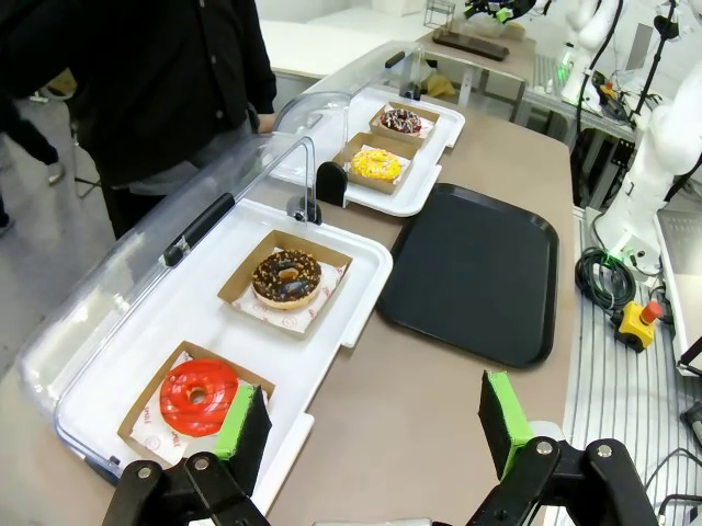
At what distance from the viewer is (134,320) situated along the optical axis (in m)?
0.491

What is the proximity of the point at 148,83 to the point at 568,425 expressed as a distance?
2.812 feet

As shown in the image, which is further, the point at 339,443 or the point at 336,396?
the point at 336,396

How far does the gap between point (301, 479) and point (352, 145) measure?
0.615 meters

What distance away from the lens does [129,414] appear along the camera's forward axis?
38.0 centimetres

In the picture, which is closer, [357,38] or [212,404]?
[212,404]

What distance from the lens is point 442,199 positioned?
2.341ft

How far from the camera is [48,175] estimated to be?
1923mm

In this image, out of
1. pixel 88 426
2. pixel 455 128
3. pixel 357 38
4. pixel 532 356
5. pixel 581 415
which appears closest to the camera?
pixel 88 426

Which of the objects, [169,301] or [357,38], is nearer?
[169,301]

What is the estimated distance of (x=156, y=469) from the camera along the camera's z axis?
9.1cm

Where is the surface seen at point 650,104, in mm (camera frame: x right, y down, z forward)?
(1496, -819, 1454)

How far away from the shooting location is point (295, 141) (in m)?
0.456

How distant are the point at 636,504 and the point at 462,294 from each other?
51.3cm

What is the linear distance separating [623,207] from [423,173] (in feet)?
1.676

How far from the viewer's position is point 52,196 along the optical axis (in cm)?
180.3

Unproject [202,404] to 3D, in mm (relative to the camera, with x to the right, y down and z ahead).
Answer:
(-160, 147, 392)

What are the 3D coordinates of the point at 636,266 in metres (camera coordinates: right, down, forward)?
(0.707, -0.005, 0.807)

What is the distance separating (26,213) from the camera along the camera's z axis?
1.701m

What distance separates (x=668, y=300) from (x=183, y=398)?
40.93 inches

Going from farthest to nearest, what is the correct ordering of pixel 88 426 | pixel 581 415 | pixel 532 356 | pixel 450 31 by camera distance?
1. pixel 450 31
2. pixel 581 415
3. pixel 532 356
4. pixel 88 426

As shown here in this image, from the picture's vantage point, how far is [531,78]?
4.322 ft

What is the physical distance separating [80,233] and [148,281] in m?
1.728
